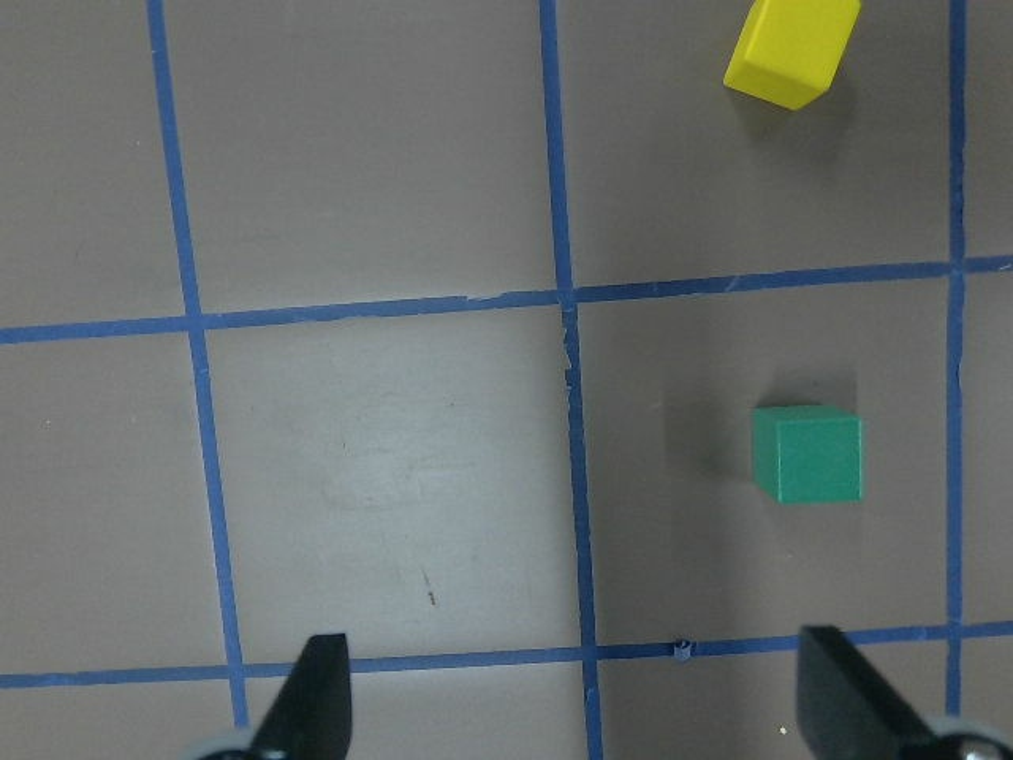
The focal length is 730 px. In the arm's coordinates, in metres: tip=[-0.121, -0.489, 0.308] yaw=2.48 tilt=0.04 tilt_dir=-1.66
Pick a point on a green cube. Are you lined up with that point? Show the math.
Green cube: pixel (808, 447)
Spot straight below the gripper: (545, 434)
Offset right in the image ≈ 0.148 m
Offset up in the image ≈ -0.003 m
Image right, in the arm's axes = (cos(yaw), sin(yaw)) = (cos(2.48), sin(2.48)) = (-0.789, 0.614)
Image up, in the arm's axes = (-sin(yaw), cos(yaw)) = (-0.614, -0.789)
Move = offset right × image right + offset up × image up = 0.148 × (-0.789, 0.614) + (-0.003) × (-0.614, -0.789) = (-0.115, 0.093) m
New position = tip + move = (-0.121, -0.489) + (-0.115, 0.093) = (-0.236, -0.396) m
Distance to move = √((-0.115)² + 0.093²) = 0.148 m
Lined up (within 0.02 m)? 0.148 ≥ 0.02, so no
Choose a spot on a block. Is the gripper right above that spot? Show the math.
Block: pixel (793, 40)
Spot straight below the gripper: (545, 434)
Offset right in the image ≈ 0.135 m
Offset up in the image ≈ 0.218 m
Image right, in the arm's axes = (cos(yaw), sin(yaw)) = (cos(2.48), sin(2.48)) = (-0.789, 0.614)
Image up, in the arm's axes = (-sin(yaw), cos(yaw)) = (-0.614, -0.789)
Move = offset right × image right + offset up × image up = 0.135 × (-0.789, 0.614) + 0.218 × (-0.614, -0.789) = (-0.240, -0.089) m
New position = tip + move = (-0.121, -0.489) + (-0.240, -0.089) = (-0.361, -0.578) m
Distance to move = √((-0.240)² + (-0.089)²) = 0.256 m
Lined up (within 0.02 m)? 0.256 ≥ 0.02, so no
